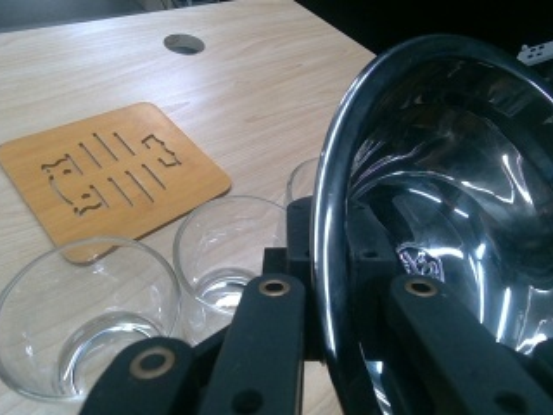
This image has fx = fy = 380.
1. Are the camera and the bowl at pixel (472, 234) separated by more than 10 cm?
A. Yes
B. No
A
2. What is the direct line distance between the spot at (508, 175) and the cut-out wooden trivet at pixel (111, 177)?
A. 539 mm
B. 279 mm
B
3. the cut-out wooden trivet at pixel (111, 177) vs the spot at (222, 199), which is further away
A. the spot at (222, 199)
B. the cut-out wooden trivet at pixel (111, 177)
B
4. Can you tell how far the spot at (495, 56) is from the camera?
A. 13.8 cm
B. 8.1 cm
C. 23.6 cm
A
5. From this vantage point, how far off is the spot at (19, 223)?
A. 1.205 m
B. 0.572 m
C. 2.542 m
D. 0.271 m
D
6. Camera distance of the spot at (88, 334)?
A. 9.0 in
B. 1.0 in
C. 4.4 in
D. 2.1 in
A
